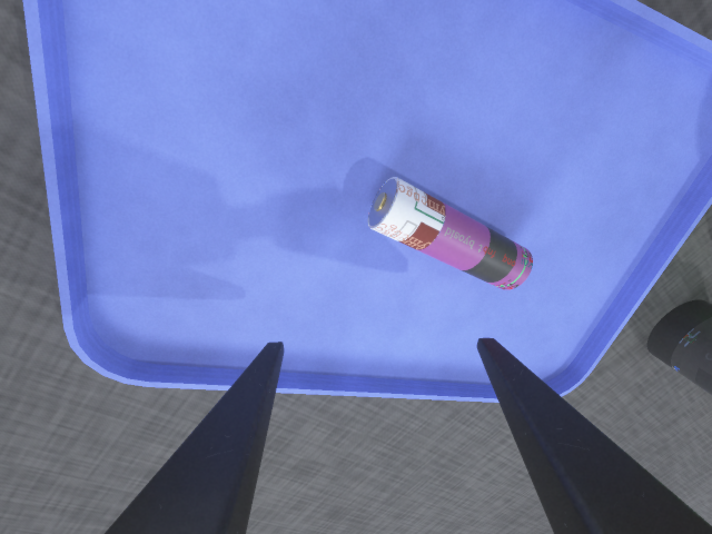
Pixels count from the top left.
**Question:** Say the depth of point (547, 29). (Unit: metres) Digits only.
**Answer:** 0.113

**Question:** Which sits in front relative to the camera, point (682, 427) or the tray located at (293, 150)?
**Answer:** tray located at (293, 150)

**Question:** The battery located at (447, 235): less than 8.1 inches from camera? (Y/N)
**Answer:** Y

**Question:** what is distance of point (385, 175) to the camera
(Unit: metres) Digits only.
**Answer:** 0.125

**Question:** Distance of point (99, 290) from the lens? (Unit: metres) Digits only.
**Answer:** 0.125

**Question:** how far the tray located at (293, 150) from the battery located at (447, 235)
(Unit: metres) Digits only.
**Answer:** 0.064

